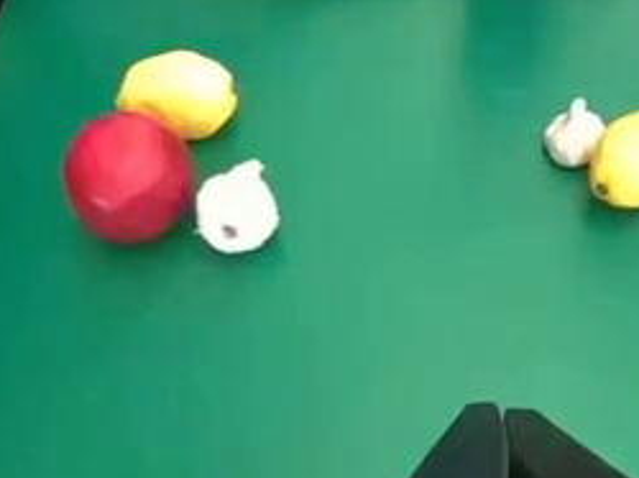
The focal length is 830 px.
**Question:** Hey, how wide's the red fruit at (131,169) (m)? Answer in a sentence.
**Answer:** Side to side, the width of the red fruit at (131,169) is about 0.065 m.

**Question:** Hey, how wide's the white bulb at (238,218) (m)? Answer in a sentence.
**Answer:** Side to side, the width of the white bulb at (238,218) is about 0.042 m.

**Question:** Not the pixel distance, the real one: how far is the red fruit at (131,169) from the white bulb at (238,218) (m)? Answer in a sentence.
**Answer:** The real-world distance between the red fruit at (131,169) and the white bulb at (238,218) is approximately 0.059 m.

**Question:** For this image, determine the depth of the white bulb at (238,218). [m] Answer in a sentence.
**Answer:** The white bulb at (238,218) lies at roughly 0.437 m from the camera.

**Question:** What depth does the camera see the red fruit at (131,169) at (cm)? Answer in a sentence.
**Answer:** The red fruit at (131,169) sits 42.4 cm from the camera.

